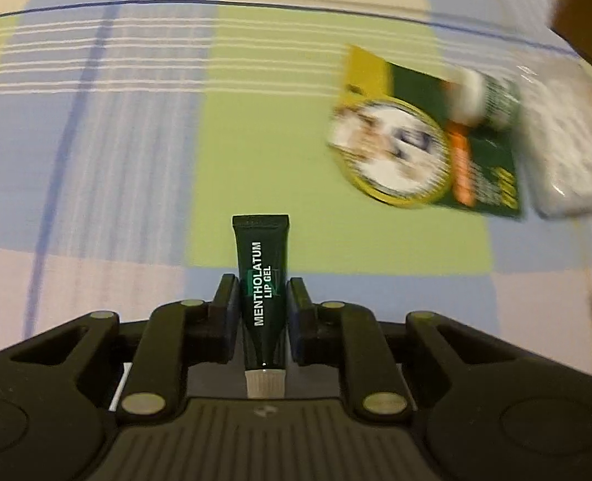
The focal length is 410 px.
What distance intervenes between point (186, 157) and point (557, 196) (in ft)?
0.632

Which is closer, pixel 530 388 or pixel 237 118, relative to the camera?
pixel 530 388

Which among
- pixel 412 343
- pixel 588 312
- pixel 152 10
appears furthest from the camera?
pixel 152 10

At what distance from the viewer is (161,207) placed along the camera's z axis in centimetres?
18.6

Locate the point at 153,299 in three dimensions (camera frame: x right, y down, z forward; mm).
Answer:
(-62, 27, 172)

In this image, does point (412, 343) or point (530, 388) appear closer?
point (530, 388)

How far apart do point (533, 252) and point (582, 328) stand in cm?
5.5

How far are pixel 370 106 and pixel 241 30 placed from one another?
91mm

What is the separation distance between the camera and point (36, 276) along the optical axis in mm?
167

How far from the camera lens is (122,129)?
0.642 ft

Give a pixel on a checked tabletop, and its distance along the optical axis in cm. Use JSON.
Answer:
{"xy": [162, 122], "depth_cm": 19.9}

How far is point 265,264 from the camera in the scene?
156mm

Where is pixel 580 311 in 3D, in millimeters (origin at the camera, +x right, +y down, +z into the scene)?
(160, 45, 190)

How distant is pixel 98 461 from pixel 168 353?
33 millimetres

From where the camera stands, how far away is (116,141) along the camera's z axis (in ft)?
0.634

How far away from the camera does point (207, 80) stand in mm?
210

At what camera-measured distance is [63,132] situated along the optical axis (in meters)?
0.192

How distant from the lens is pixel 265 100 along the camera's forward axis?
0.689ft
